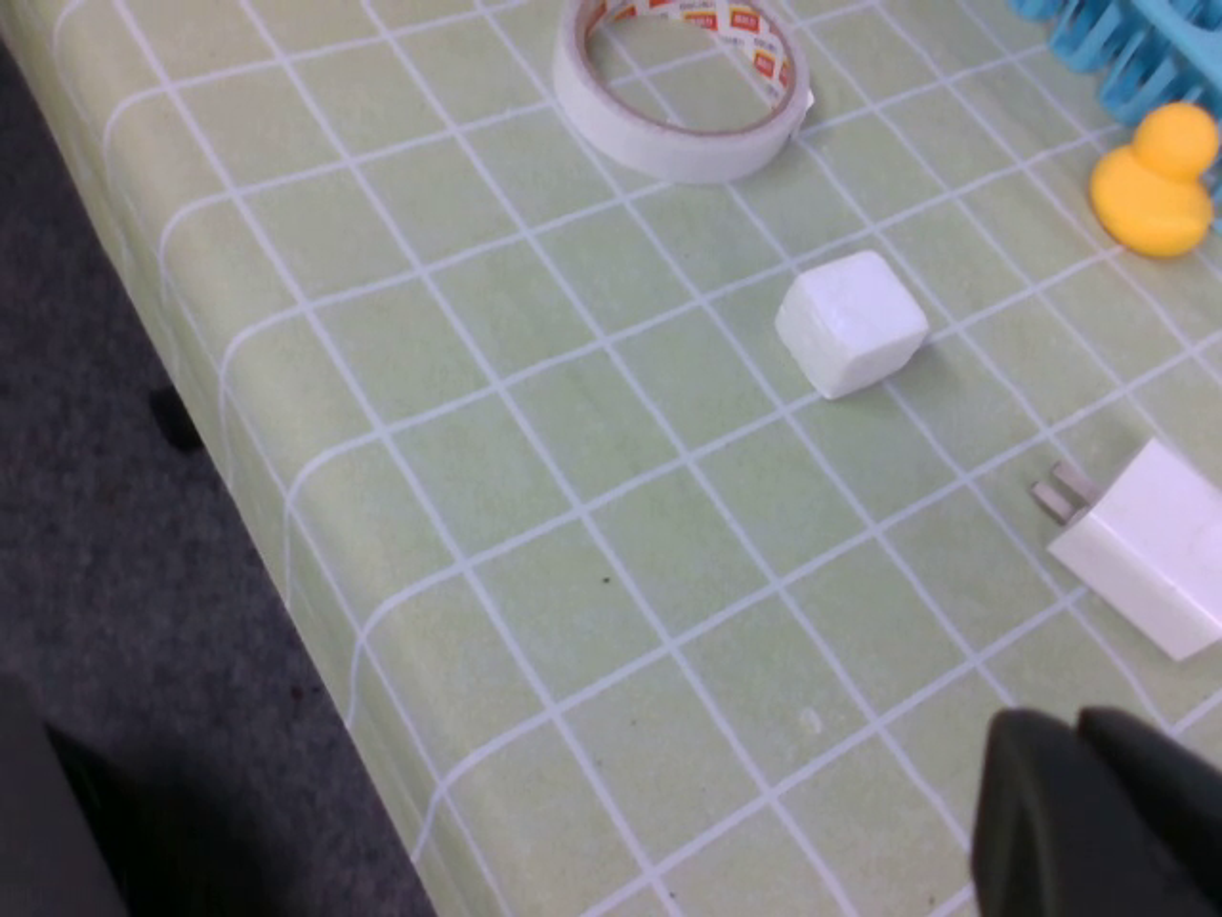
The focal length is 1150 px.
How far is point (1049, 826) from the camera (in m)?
0.090
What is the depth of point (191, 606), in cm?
86.7
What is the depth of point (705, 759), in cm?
31.8
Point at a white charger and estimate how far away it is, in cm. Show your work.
Location: (1138, 539)
Edge pixels: (1099, 593), (1200, 476)
Span in the image = √((1200 − 1099)² + (593 − 476)²) = 155 px
Actual span ≈ 4.9 cm
Depth = focal length × actual span / span in the image = 1150 × 4.9 / 155 = 36.4 cm
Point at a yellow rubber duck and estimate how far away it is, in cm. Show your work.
Location: (1148, 191)
Edge pixels: (1129, 143), (1209, 223)
Span in the image = √((1209 − 1129)² + (223 − 143)²) = 113 px
Actual span ≈ 4.3 cm
Depth = focal length × actual span / span in the image = 1150 × 4.3 / 113 = 43.8 cm
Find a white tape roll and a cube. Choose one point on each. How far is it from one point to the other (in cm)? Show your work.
White tape roll: at (663, 151), depth ≈ 41.1 cm
Cube: at (850, 323), depth ≈ 36.9 cm
Offset in the image plane ≈ 8.8 cm
Depth offset = 41.1 − 36.9 = 4.2 cm
Total distance = √(offset in the image plane² + depth offset²) = √(8.8² + 4.2²) = 9.8 cm
